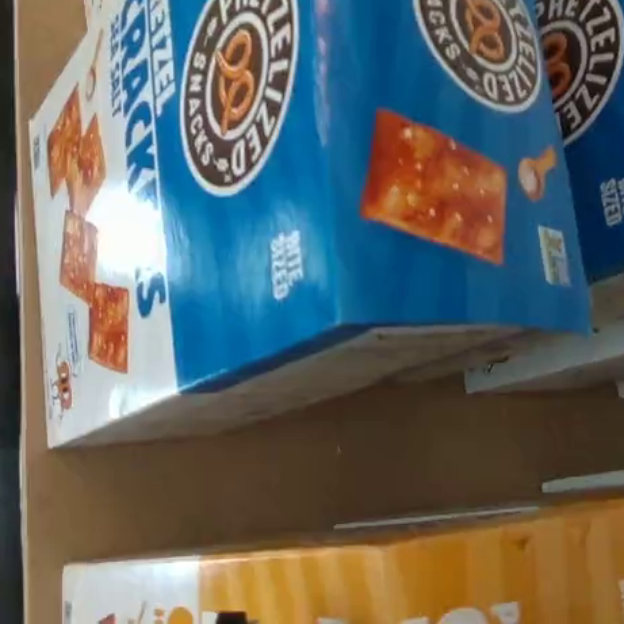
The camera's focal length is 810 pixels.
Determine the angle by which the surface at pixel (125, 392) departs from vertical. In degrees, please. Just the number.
2
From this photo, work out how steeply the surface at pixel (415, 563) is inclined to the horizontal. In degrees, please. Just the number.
20
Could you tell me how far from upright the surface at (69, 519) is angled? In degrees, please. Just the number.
90
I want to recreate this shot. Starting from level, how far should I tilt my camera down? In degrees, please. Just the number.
56
